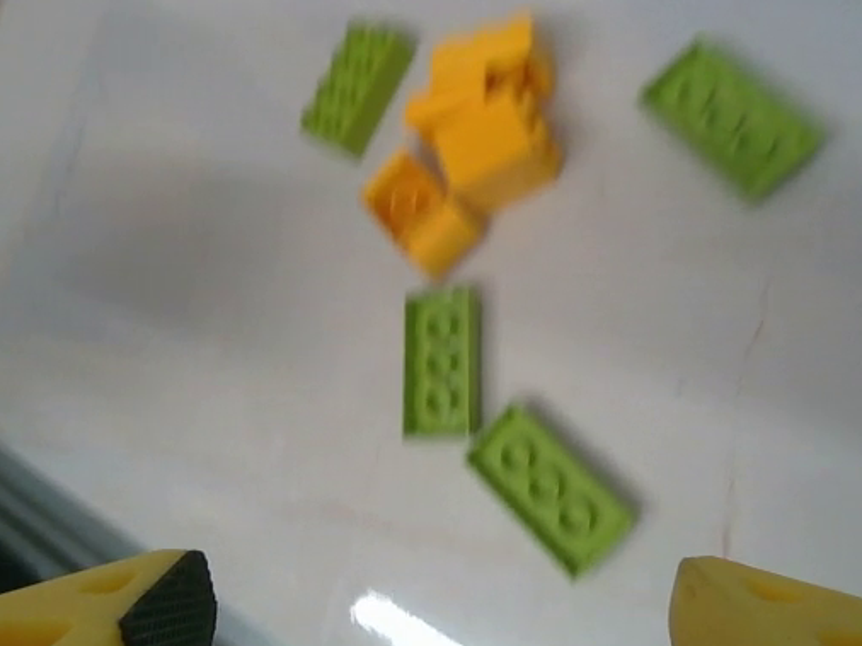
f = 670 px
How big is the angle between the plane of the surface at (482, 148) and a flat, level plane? 2 degrees
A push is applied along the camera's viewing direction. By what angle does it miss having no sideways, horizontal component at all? 32 degrees
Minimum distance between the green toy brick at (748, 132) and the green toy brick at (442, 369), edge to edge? 9.9 cm
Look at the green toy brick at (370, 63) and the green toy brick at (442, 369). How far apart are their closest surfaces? 8.8 cm
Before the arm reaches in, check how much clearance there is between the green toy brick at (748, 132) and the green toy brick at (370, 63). 12.5 cm
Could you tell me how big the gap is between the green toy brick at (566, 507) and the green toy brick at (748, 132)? 11.1 cm
